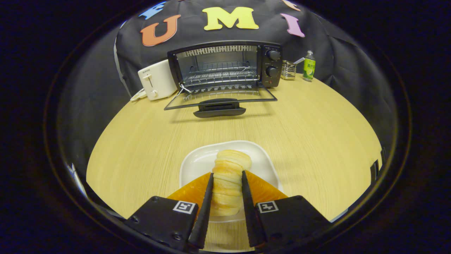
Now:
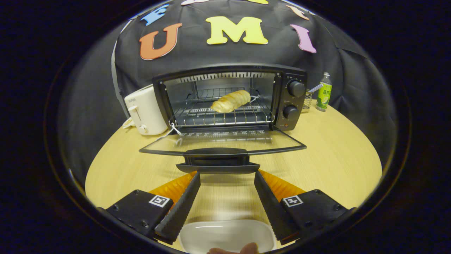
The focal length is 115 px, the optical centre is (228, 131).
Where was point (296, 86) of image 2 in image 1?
[272, 52]
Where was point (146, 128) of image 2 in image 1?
[156, 92]
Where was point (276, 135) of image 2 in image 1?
[261, 90]
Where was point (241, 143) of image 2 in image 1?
[235, 94]
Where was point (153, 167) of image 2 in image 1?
[163, 118]
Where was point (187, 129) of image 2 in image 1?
[194, 87]
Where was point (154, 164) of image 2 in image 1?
[165, 116]
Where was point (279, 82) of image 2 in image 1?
[260, 51]
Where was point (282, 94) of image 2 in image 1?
[263, 59]
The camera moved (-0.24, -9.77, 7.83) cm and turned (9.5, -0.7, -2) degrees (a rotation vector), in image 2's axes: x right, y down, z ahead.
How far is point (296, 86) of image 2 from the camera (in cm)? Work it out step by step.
Match in image 1: (272, 52)
Lens distortion: too large to triangulate
Depth: about 18.2 cm
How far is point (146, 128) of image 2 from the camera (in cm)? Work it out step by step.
Match in image 1: (156, 92)
Lens distortion: too large to triangulate
Depth: about 28.7 cm
